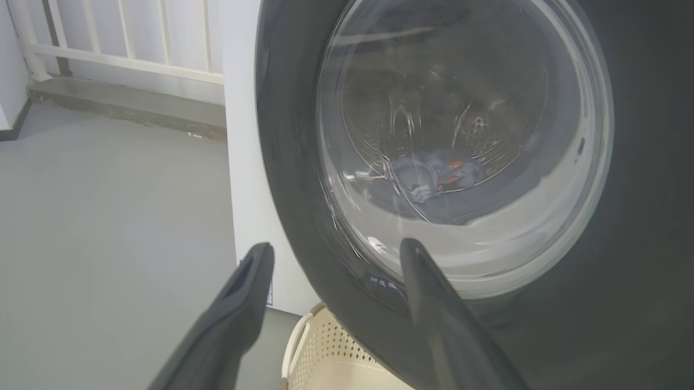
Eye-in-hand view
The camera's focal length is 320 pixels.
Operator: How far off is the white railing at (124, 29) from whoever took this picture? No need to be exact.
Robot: 113 cm
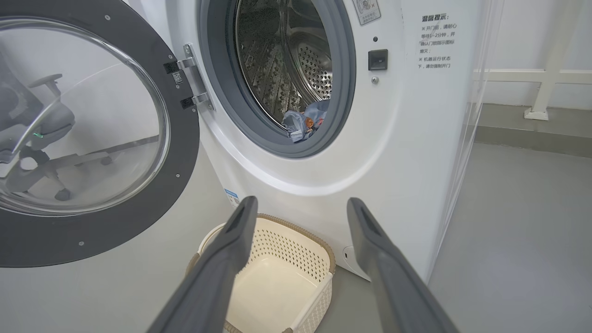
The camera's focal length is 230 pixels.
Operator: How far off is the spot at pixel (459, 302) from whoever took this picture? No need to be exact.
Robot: 39 cm
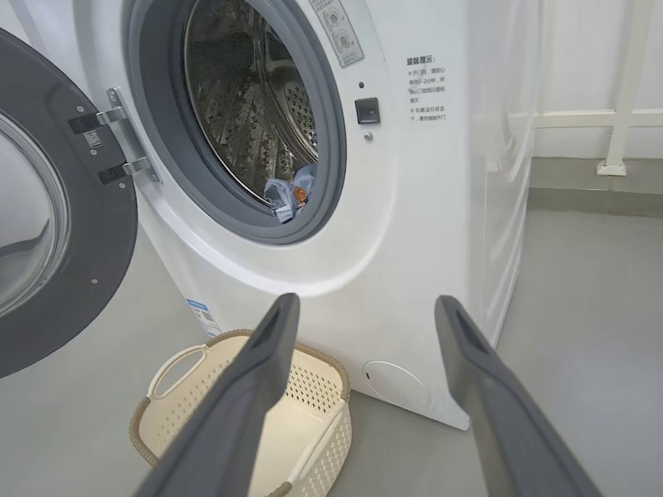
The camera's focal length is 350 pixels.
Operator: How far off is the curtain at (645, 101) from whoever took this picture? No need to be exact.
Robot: 76 cm
